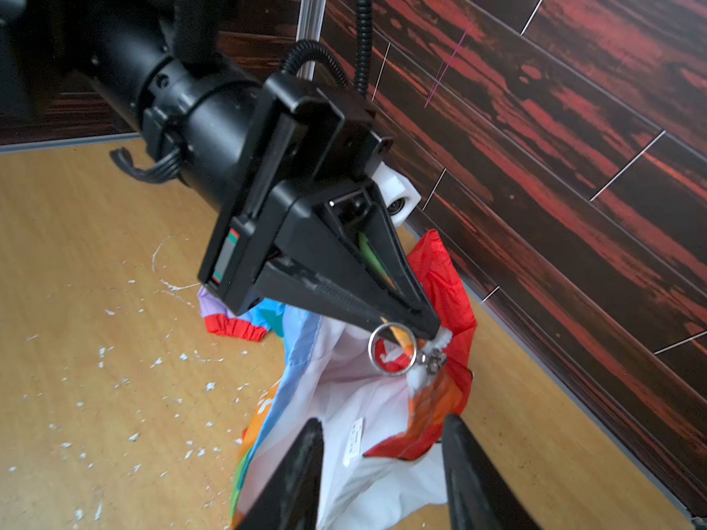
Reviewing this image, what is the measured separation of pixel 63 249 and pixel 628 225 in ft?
2.577

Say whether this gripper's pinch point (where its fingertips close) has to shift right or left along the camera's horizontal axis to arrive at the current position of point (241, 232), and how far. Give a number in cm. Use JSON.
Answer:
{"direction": "left", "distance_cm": 5.2}

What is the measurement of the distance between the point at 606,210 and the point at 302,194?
49.7cm

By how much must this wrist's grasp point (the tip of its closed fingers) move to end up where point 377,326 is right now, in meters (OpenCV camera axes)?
(0.004, -0.025, 0.035)

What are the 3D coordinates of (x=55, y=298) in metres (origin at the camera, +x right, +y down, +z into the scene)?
(-0.360, 0.037, 0.394)

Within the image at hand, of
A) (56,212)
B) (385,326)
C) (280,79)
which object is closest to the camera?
(280,79)

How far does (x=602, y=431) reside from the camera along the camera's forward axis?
50.4cm

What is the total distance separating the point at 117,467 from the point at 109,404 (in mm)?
61

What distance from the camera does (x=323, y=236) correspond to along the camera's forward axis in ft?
0.366

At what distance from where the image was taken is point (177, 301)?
1.416 ft

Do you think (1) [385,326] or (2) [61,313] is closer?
(1) [385,326]

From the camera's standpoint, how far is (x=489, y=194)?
1.746 ft

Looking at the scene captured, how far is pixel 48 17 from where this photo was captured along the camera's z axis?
12.0 centimetres

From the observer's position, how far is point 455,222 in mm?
612

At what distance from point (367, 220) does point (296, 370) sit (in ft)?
0.330

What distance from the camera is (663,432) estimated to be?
18.31 inches

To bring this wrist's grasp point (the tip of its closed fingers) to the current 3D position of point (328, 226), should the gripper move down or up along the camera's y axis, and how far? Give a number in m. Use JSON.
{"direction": "up", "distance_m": 0.064}

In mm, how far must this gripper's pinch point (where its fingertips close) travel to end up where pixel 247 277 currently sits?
78

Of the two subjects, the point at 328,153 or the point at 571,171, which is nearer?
the point at 328,153

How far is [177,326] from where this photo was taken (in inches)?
16.24

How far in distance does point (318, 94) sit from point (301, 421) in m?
0.213

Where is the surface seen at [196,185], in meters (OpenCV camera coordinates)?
(-0.070, -0.034, 0.139)

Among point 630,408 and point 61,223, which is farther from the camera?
point 630,408

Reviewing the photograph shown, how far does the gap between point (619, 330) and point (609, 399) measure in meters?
0.147

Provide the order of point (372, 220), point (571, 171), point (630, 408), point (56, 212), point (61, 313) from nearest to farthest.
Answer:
point (372, 220) → point (61, 313) → point (571, 171) → point (56, 212) → point (630, 408)

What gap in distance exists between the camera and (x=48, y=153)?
514 millimetres

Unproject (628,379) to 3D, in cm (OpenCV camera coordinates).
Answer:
(47.6, 18.5, 47.5)
